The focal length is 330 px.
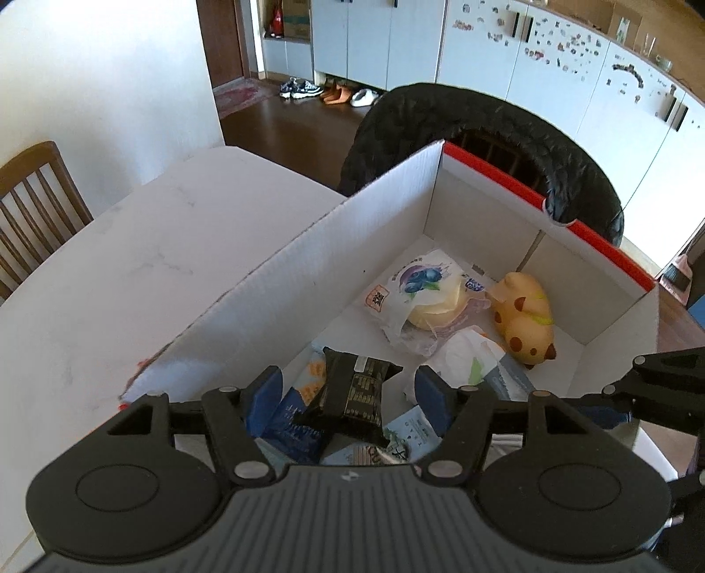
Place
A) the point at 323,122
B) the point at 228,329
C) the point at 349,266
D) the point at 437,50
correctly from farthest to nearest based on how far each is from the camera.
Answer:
the point at 323,122 > the point at 437,50 > the point at 349,266 > the point at 228,329

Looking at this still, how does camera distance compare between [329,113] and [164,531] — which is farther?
[329,113]

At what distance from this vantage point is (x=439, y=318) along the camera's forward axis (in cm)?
23.7

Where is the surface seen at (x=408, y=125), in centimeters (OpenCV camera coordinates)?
(10.2, -30.0, 52.6)

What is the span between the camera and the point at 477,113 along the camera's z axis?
458 mm

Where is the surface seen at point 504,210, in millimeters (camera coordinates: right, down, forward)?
(124, -68, 240)

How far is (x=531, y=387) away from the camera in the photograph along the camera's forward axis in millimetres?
190

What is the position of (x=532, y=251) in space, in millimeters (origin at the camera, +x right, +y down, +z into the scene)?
(153, -36, 247)

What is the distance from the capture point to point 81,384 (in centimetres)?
22.7

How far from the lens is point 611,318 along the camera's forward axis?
0.216 meters

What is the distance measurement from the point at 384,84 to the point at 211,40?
5.182 ft

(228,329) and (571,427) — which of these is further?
(228,329)

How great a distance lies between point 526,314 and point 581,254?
0.066 m

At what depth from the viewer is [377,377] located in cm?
19.8

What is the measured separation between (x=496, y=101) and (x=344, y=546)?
2.005 ft

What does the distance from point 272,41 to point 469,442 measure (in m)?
2.940

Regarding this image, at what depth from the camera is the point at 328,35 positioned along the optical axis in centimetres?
172.3

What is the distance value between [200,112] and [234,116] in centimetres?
127.7

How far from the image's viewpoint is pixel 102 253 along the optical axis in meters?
0.312

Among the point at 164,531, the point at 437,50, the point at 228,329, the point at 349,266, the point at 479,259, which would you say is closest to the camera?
the point at 164,531

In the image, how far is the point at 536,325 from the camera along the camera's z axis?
0.226 metres

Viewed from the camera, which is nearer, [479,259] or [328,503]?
[328,503]

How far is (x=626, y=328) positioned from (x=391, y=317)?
0.637ft
